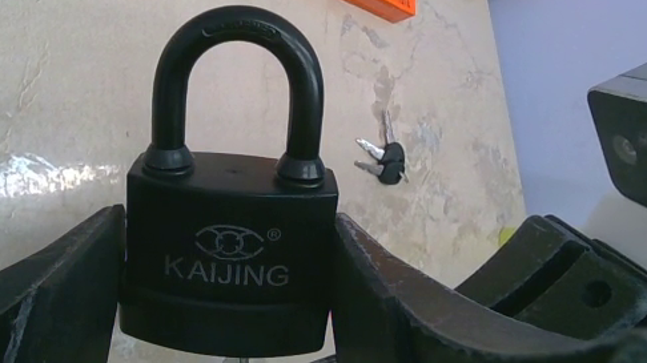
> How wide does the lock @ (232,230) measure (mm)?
51 mm
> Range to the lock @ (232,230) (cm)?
12.1 cm
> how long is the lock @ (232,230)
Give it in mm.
84 mm
